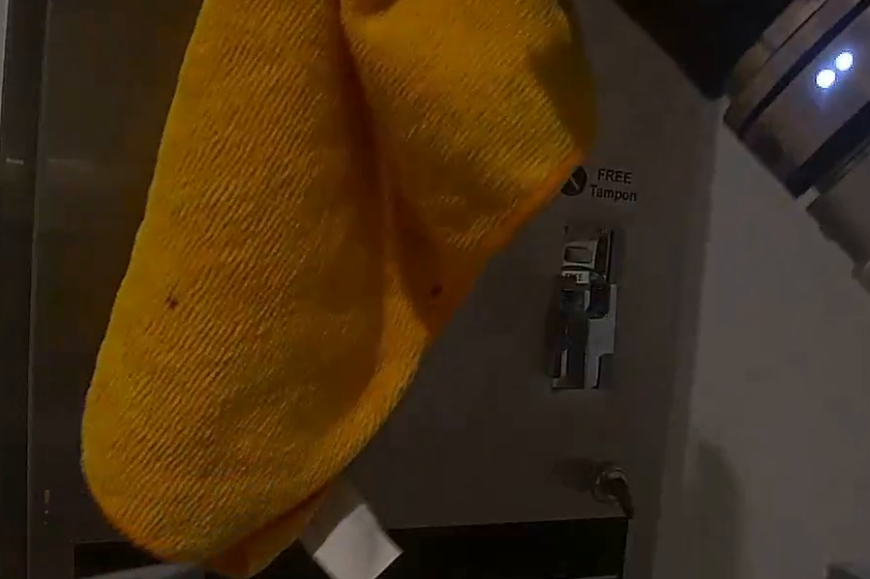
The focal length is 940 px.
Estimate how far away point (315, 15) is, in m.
0.25
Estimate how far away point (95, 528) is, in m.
0.38
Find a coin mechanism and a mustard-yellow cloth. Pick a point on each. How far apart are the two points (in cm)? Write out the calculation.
Coin mechanism: at (587, 303), depth ≈ 45.4 cm
Mustard-yellow cloth: at (350, 138), depth ≈ 26.2 cm
Gap in the image plane ≈ 9.3 cm
Depth gap = 45.4 − 26.2 = 19.2 cm
Straight-line distance = √(gap in the image plane² + depth gap²) = √(9.3² + 19.2²) = 21.3 cm
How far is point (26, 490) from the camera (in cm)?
36.7
